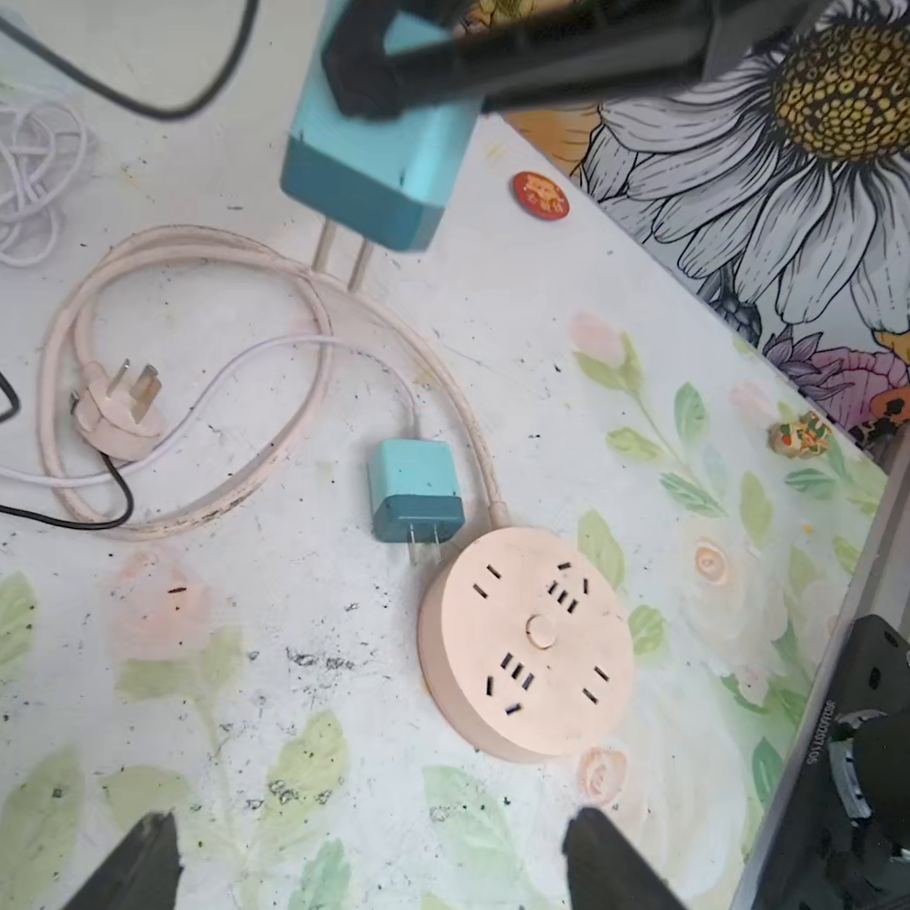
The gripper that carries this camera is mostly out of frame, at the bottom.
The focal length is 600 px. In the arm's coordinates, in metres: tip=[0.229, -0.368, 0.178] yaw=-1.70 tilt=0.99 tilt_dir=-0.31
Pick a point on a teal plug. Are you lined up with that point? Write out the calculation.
Teal plug: pixel (410, 470)
Spot straight below the gripper: (253, 857)
Offset right in the picture ≈ 0.059 m
Offset up in the picture ≈ 0.158 m
Picture right, in the arm's axes = (cos(yaw), sin(yaw)) = (cos(-1.70), sin(-1.70)) = (-0.129, -0.992)
Picture up, in the arm's axes = (-sin(yaw), cos(yaw)) = (0.992, -0.129)
Move = offset right × picture right + offset up × picture up = 0.059 × (-0.129, -0.992) + 0.158 × (0.992, -0.129) = (0.149, -0.079) m
New position = tip + move = (0.229, -0.368) + (0.149, -0.079) = (0.378, -0.447) m
Length of the move = √(0.149² + (-0.079)²) = 0.169 m
Lined up (within 0.02 m)? 0.169 ≥ 0.02, so no
